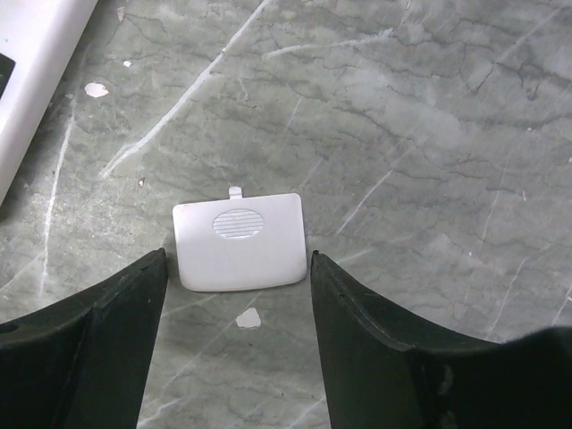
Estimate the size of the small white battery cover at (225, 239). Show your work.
True span ≈ 5.0 cm
Opposite edges: (176, 245), (303, 231)
Span in pixels = sqrt((303 - 176)^2 + (245 - 231)^2) = 128 px
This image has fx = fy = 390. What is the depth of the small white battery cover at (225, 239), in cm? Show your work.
Depth = focal length * true span / span in pixels = 390 * 5.0 / 128 = 15.2 cm
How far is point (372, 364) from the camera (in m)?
0.072
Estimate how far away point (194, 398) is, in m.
0.165
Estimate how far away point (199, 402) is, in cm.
16.5
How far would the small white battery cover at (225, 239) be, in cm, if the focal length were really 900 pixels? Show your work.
Depth = focal length * true span / span in pixels = 900 * 5.0 / 128 = 35.2 cm
